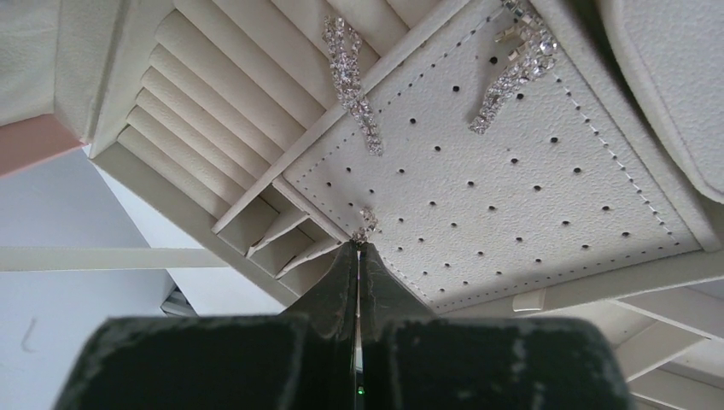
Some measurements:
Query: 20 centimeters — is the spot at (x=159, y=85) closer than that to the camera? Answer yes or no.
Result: yes
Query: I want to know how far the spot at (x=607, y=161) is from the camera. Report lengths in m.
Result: 0.099 meters or so.
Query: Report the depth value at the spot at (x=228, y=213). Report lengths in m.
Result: I'd estimate 0.174 meters.
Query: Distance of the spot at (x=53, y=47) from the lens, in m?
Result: I'd say 0.132 meters.
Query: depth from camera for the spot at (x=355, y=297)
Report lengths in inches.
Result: 3.5 inches.
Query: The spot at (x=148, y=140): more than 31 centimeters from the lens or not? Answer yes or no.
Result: no
